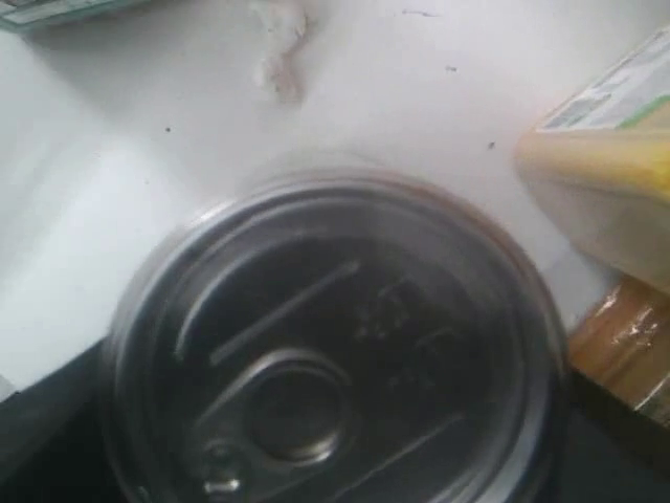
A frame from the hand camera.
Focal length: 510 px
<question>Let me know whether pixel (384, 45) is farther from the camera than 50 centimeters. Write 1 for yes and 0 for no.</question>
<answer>0</answer>
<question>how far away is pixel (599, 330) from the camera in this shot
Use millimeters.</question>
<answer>208</answer>
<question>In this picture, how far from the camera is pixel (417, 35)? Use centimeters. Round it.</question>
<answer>21</answer>
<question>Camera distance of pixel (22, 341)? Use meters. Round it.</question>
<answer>0.25</answer>
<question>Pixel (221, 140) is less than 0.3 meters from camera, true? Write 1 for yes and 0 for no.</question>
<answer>1</answer>
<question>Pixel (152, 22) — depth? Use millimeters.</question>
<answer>219</answer>
